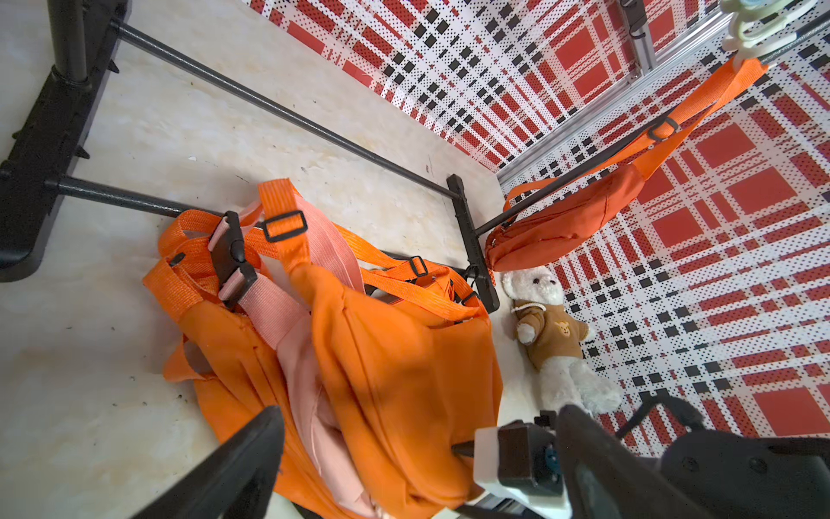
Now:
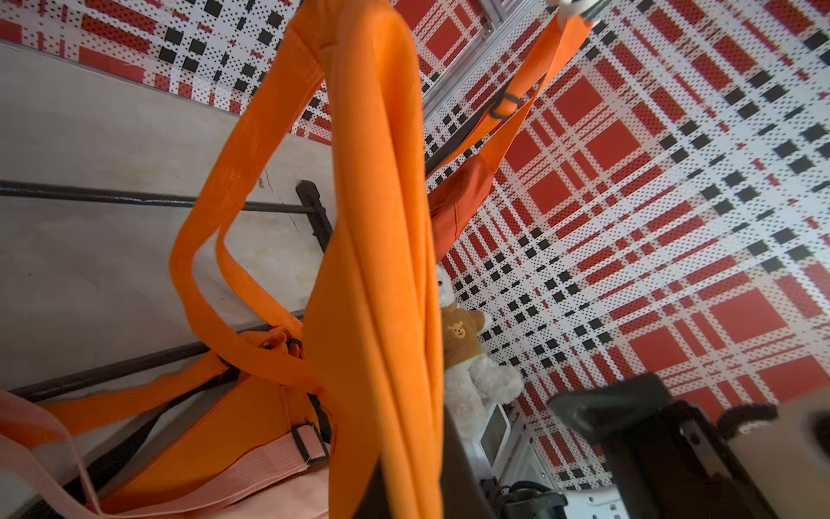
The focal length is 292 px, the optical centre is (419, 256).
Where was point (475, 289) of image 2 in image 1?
[576, 308]
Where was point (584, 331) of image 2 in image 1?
[697, 372]
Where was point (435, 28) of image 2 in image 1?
[586, 70]
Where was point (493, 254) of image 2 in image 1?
[603, 277]
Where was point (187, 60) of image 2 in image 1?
[398, 75]
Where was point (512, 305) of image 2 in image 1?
[615, 330]
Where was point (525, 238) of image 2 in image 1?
[641, 267]
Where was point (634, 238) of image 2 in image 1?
[776, 287]
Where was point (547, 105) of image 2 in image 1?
[687, 146]
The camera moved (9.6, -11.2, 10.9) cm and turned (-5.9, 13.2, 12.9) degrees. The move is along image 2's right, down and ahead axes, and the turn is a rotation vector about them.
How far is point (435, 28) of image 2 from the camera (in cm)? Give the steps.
Match in image 1: (586, 70)
Lens distortion: small, but non-square pixels can throw off triangulation
Depth: about 62.0 cm
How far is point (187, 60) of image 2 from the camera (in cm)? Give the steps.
Match in image 1: (398, 75)
Lens distortion: small, but non-square pixels can throw off triangulation
Depth: about 47.5 cm
